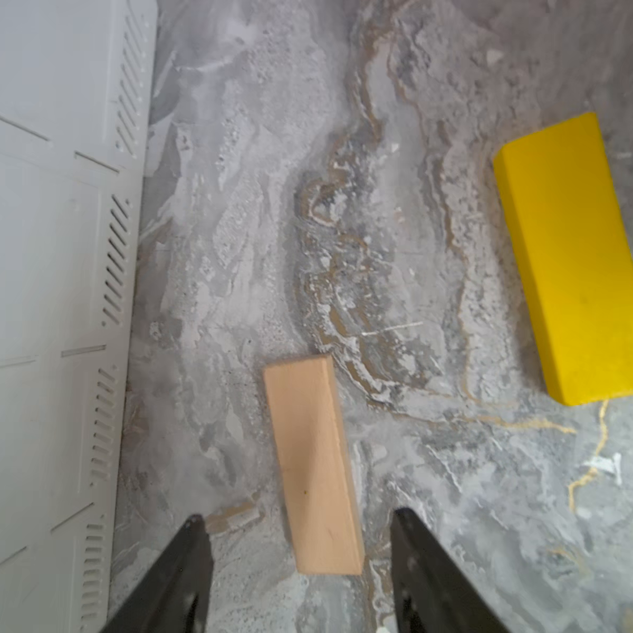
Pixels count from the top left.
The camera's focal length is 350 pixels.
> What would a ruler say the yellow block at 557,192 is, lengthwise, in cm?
9.1 cm
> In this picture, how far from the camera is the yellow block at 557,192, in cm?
12.4 cm
